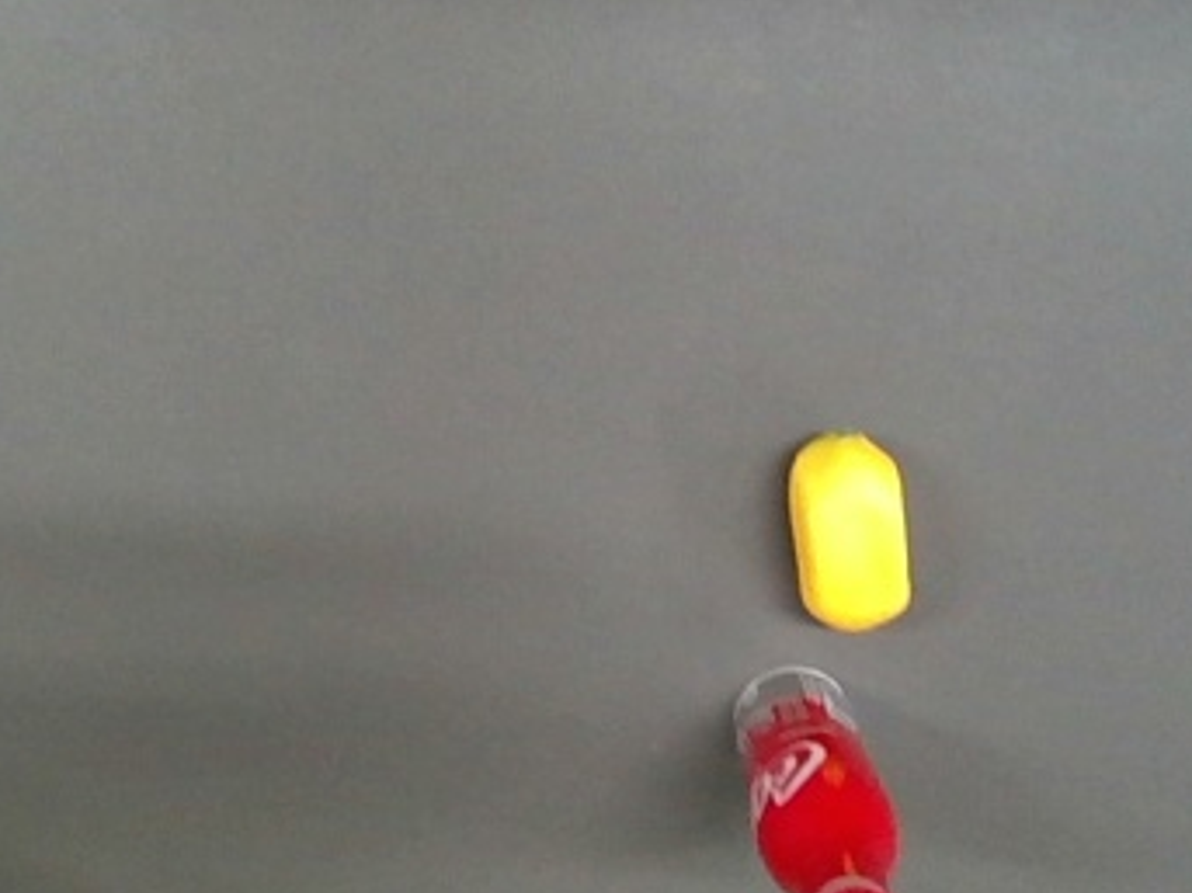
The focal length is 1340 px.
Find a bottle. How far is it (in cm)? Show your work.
Pixel: (825, 821)
Edges: (763, 853), (888, 800)
Apparent span = sqrt((888 - 763)**2 + (853 - 800)**2) = 136 px
True span ~ 5.0 cm
Depth = focal length * true span / apparent span = 1340 * 5.0 / 136 = 49.3 cm
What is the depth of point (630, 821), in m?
0.611
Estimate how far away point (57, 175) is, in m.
0.542
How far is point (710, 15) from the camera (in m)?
0.526
